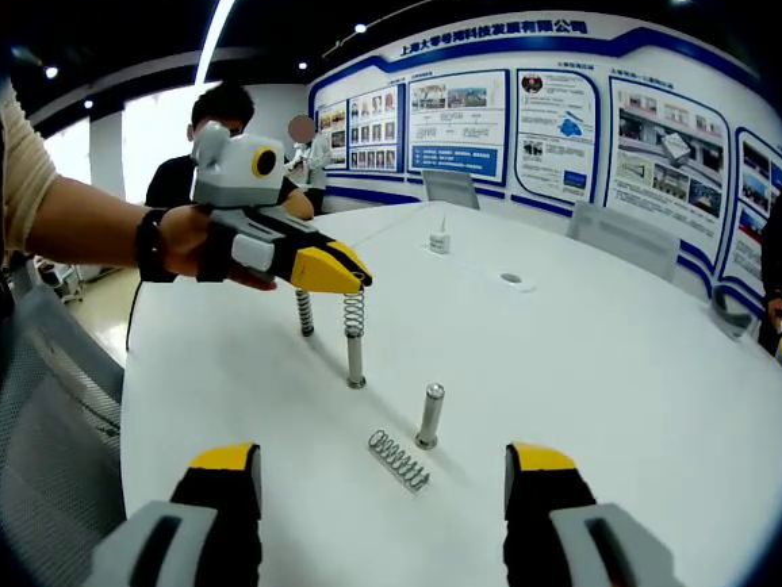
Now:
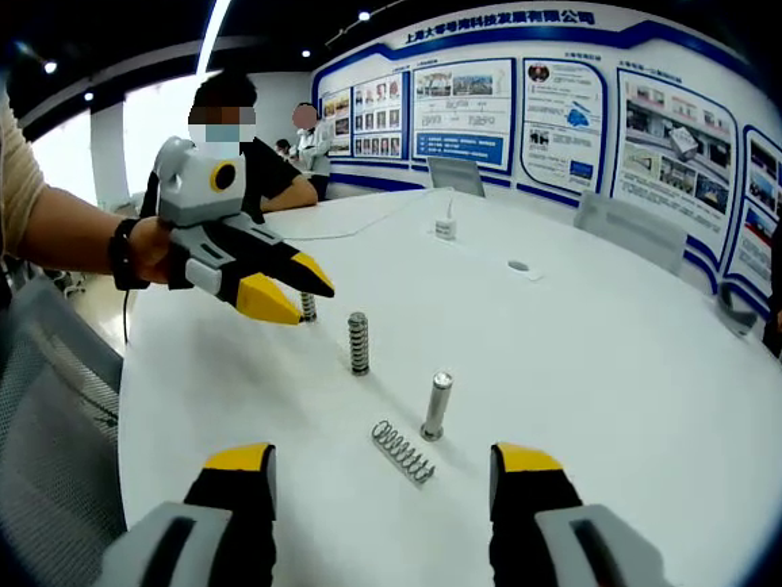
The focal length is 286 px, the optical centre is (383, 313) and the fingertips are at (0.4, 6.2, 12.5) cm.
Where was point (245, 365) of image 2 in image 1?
[244, 376]
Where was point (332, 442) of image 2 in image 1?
[329, 451]
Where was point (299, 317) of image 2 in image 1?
[299, 330]
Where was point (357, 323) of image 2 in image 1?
[354, 337]
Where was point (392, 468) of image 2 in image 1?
[388, 475]
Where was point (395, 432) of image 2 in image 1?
[391, 441]
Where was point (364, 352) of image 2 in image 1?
[360, 365]
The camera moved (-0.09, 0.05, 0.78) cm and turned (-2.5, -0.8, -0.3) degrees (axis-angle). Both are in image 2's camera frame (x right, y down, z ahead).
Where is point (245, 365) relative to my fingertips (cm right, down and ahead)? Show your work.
In image 1: (244, 376)
Lens distortion: too large to triangulate
Depth ≈ 24.6 cm
Right of the camera ≈ -13.1 cm
Down from the camera ≈ 4.9 cm
Offset = (right, down, depth) − fingertips = (-13.1, 4.9, 24.6) − (0.4, 6.2, 12.5) = (-13.5, -1.3, 12.1) cm
Between the fingers? no
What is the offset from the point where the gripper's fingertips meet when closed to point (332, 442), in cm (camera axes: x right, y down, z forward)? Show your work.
In image 1: (329, 451)
Lens distortion: small
With the camera's turn undone = (329, 451) rotated by (2.5, 0.8, 0.3) degrees = (333, 435)
Parallax in y = 435 − 442 = -7 px, too small to triangulate
Depth ≈ 18.4 cm
Right of the camera ≈ -3.6 cm
Down from the camera ≈ 9.1 cm
Offset = (right, down, depth) − fingertips = (-3.6, 9.1, 18.4) − (0.4, 6.2, 12.5) = (-4.0, 2.9, 5.9) cm
Between the fingers? no
